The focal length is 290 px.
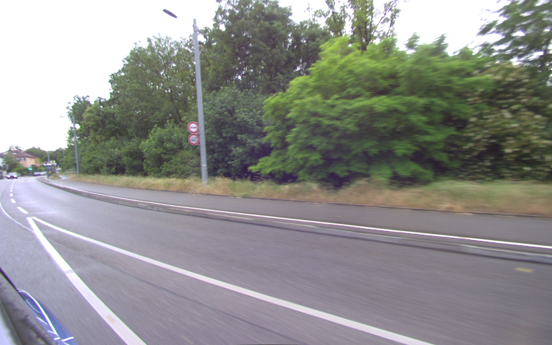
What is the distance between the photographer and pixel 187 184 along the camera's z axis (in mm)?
15981

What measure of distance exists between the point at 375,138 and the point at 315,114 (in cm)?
236

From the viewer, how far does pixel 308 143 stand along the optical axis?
10.9 metres

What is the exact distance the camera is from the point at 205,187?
14.8 m

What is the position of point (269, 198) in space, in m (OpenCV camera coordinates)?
(-0.10, 1.04, 11.49)

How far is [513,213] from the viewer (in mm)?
6992

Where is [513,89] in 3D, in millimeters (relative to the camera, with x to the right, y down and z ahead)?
(9252, -3042, 10955)

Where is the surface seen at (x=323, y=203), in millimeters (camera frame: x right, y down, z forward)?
(1783, 1075, 9881)

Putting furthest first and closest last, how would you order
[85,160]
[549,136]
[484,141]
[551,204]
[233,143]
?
[85,160] → [233,143] → [484,141] → [549,136] → [551,204]

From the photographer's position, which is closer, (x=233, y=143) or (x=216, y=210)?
(x=216, y=210)

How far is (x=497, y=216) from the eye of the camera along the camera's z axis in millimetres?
7115

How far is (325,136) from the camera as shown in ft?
35.2

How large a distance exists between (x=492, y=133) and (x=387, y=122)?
4293 mm

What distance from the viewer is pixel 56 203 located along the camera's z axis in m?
14.6

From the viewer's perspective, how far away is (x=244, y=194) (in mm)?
12561

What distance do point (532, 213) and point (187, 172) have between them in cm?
1855

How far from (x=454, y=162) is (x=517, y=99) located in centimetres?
310

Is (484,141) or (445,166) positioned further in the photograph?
(445,166)

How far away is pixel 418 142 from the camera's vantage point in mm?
10169

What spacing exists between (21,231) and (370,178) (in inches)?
413

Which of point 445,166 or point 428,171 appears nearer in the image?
point 428,171

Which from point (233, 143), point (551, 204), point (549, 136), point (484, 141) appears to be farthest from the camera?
point (233, 143)

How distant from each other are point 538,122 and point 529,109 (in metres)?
1.36
